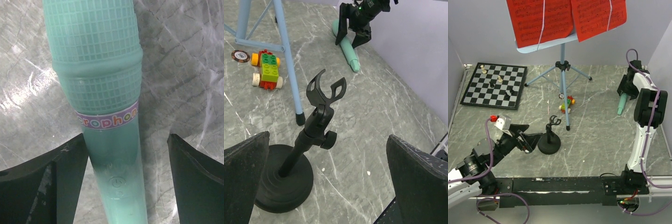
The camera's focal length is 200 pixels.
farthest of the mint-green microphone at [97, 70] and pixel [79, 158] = Pixel [79, 158]
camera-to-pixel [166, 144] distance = 15.1 cm
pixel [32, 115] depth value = 15.3 cm
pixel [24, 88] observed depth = 14.4 cm
